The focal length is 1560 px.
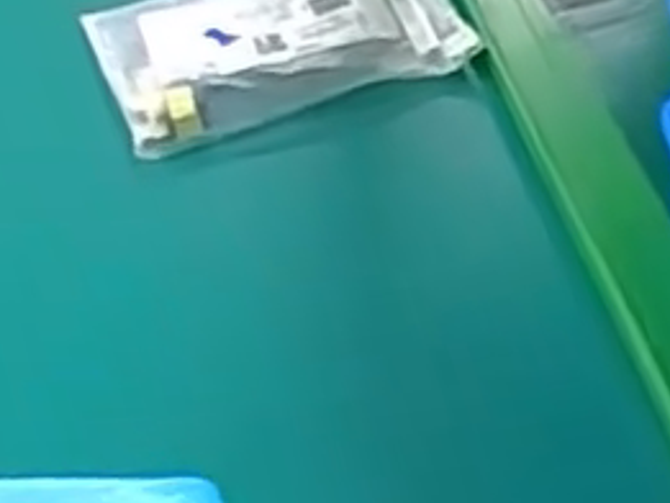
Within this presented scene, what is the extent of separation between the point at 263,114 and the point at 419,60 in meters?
0.065

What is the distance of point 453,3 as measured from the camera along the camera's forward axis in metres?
0.634

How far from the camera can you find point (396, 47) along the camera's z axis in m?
0.616

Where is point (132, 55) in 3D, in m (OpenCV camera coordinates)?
(-0.082, -0.079, 0.632)

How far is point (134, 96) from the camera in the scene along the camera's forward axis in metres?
0.606

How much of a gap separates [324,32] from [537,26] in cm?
8.5

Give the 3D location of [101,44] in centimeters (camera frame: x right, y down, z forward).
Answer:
(-9.5, -8.4, 63.6)

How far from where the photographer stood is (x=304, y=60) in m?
0.612

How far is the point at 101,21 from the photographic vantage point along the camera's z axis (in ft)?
2.079

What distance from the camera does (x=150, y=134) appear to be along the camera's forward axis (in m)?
0.601

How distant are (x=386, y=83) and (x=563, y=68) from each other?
2.75 inches

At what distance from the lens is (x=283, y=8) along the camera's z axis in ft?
2.064

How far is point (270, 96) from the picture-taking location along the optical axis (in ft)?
1.980

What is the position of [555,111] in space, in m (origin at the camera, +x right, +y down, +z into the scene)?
(0.086, -0.054, 0.600)

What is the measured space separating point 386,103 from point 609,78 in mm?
88

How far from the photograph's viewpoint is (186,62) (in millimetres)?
622
